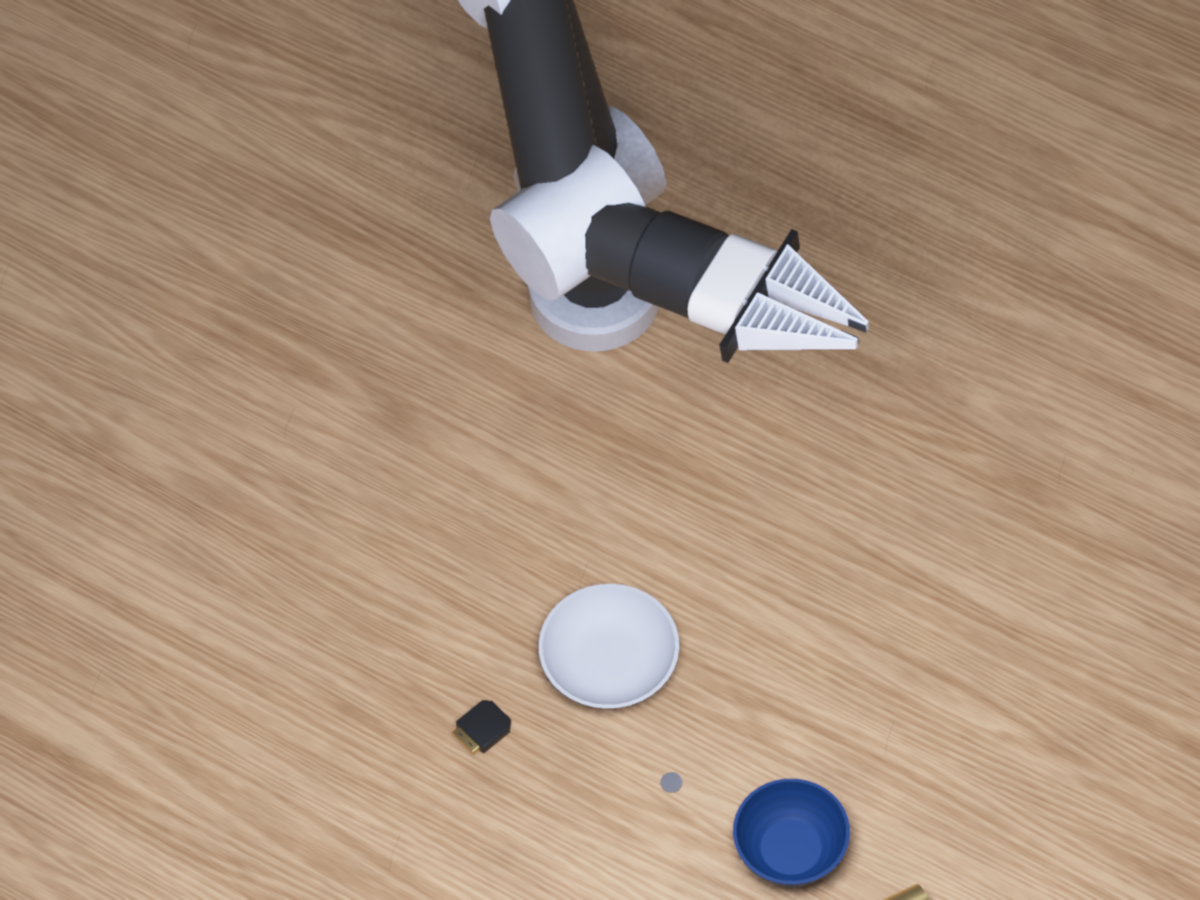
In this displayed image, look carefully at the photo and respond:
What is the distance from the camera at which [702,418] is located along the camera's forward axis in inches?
164.63

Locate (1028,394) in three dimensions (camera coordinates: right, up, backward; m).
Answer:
(0.356, 0.046, -4.186)

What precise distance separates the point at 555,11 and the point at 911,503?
53.8cm

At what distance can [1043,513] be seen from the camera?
412.9 cm

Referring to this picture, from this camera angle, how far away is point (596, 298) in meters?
4.184

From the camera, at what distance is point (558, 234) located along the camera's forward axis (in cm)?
383.7

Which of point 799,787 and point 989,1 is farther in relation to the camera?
point 989,1

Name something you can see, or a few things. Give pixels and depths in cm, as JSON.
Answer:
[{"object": "coin", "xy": [671, 782], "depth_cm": 401.2}]

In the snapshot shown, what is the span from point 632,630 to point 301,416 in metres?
0.344

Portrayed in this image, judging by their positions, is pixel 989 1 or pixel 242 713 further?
pixel 989 1

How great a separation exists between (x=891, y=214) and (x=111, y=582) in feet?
2.410

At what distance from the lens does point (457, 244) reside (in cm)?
427.3

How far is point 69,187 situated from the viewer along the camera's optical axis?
4.311 m

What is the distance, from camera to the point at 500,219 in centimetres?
386.9

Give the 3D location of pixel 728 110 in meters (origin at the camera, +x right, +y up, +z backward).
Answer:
(0.111, 0.292, -4.335)

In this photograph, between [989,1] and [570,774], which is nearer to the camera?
[570,774]

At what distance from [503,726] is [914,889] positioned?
358mm

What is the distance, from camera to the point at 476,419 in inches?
164.81
